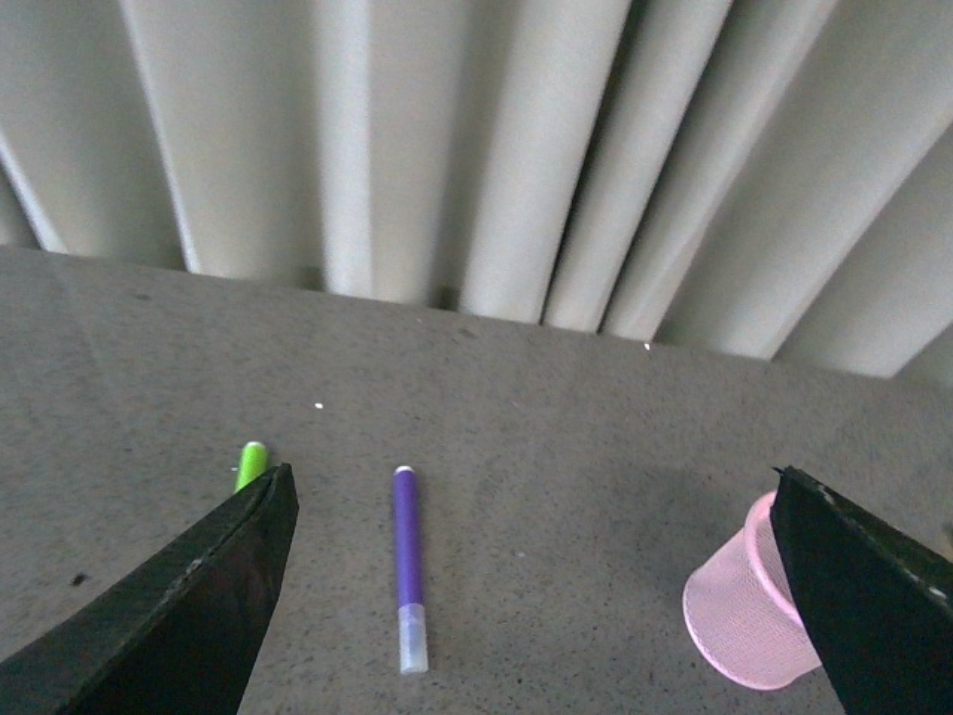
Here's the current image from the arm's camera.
required lateral move for the pink cup:
right
the purple pen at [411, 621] vertical alignment error from the tool axis, hand camera:
0.231 metres down
the purple pen left-right relation to gripper:
left
the pink cup along-axis distance ahead of gripper:
0.151 metres
